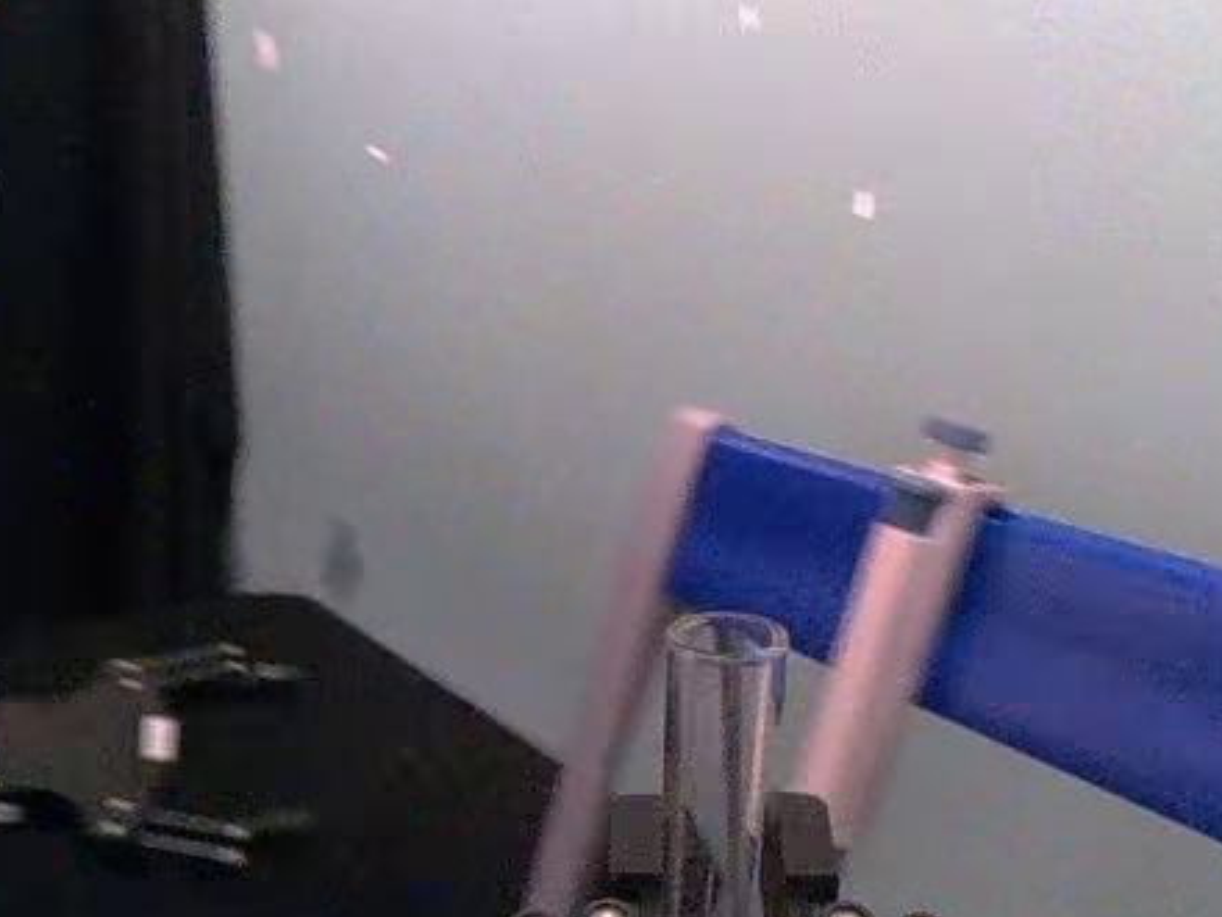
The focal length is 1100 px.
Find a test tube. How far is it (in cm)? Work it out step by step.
Pixel: (709, 801)
Edge pixels: (664, 829), (761, 832)
Size in the image = sqrt((761 - 664)**2 + (832 - 829)**2) = 97 px
Physical size ~ 1.3 cm
Depth = focal length * physical size / size in the image = 1100 * 1.3 / 97 = 14.7 cm
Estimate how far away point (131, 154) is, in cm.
92.4
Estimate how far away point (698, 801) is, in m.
0.143
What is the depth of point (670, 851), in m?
0.144
